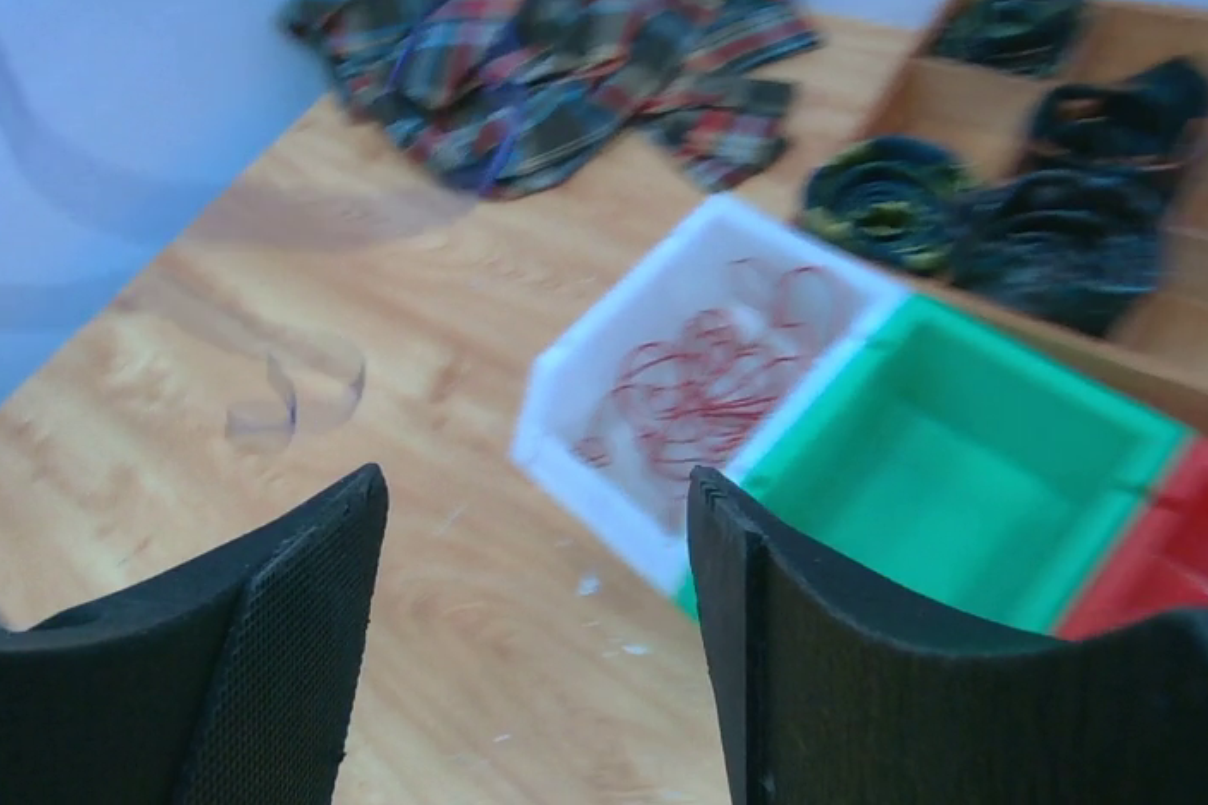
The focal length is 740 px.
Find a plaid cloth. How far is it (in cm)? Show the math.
Pixel: (501, 71)
Edges: (335, 90), (791, 90)
Span in the image = 791 − 335 = 456 px
Physical span ≈ 38.6 cm
Distance from the camera = focal length × physical span ÷ span in the image = 740 × 38.6 ÷ 456 = 62.6 cm
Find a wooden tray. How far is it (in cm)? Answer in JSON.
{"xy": [1198, 354], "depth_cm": 37.7}
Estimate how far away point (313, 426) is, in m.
0.491
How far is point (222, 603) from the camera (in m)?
0.079
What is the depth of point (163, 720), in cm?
6.6
